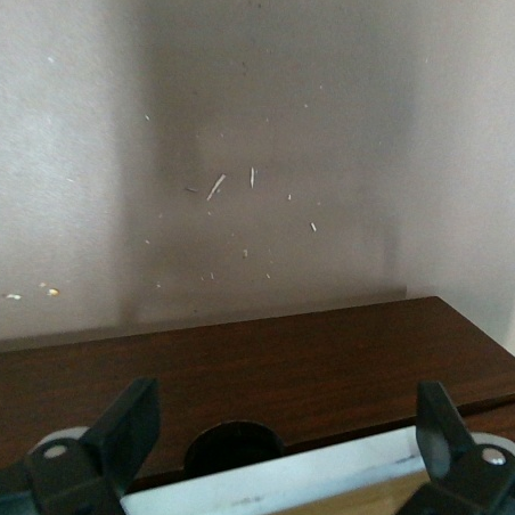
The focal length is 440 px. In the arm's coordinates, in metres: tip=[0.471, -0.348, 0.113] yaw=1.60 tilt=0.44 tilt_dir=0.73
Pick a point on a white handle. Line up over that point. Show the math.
White handle: pixel (309, 473)
Spot straight below the gripper: (226, 277)
Offset right in the picture ≈ 0.006 m
Offset up in the picture ≈ -0.005 m
Picture right, in the arm's axes = (cos(yaw), sin(yaw)) = (cos(1.60), sin(1.60)) = (-0.029, 1.000)
Picture up, in the arm's axes = (-sin(yaw), cos(yaw)) = (-1.000, -0.029)
Move = offset right * picture right + offset up * picture up = 0.006 * (-0.029, 1.000) + (-0.005) * (-1.000, -0.029) = (0.005, 0.006) m
Target = tip + move = (0.471, -0.348) + (0.005, 0.006) = (0.476, -0.342) m
Distance to move = sqrt(0.005^2 + 0.006^2) = 0.008 m
Lined up to begin with (within 0.02 m)? 0.008 < 0.02, so yes
